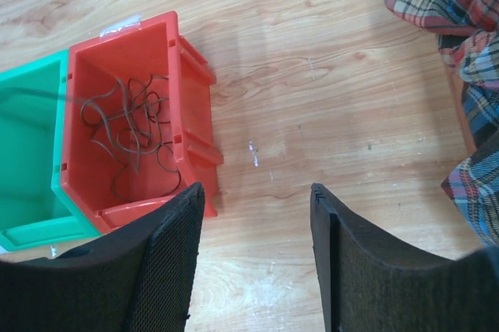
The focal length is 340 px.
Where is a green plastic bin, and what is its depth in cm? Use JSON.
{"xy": [13, 207], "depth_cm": 35.6}
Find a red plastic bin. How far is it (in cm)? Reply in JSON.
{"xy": [143, 51], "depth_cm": 33.3}
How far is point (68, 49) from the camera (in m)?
0.330
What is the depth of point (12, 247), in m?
0.345
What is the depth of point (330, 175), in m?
0.298
